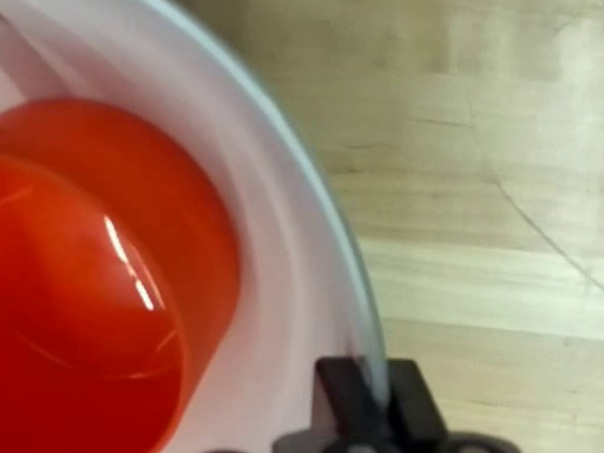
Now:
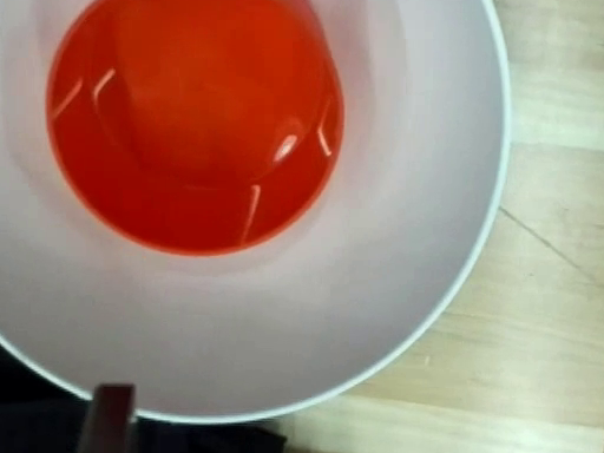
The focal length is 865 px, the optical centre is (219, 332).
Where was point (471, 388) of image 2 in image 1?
out of view
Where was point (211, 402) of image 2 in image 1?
out of view
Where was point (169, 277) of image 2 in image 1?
out of view
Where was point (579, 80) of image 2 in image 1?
out of view
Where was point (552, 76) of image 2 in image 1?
out of view
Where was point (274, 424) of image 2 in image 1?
out of view
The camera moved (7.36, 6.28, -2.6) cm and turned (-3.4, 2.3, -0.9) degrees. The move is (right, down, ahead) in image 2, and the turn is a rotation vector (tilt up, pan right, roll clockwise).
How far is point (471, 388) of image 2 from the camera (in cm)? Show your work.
Same point in image 1: out of view, so can't triangulate
Depth by eye ≈ 33.7 cm
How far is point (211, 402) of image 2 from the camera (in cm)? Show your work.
Same point in image 1: out of view, so can't triangulate
Depth by eye ≈ 27.7 cm
